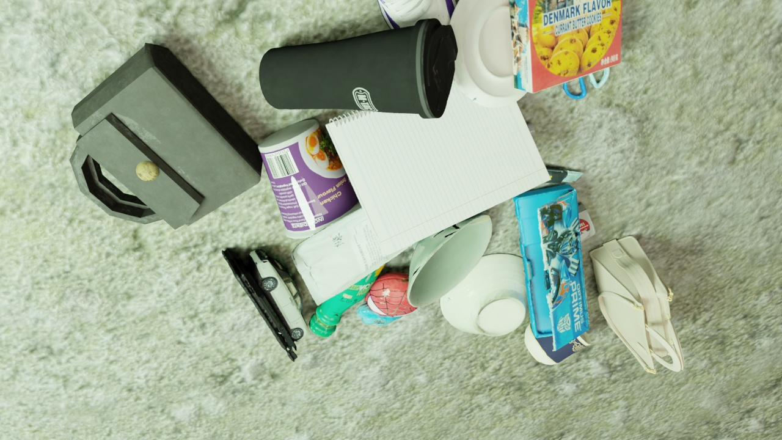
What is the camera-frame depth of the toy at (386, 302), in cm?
90.5
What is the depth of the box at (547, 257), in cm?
85.4
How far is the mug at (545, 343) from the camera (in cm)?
99.1
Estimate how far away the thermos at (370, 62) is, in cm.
64.5
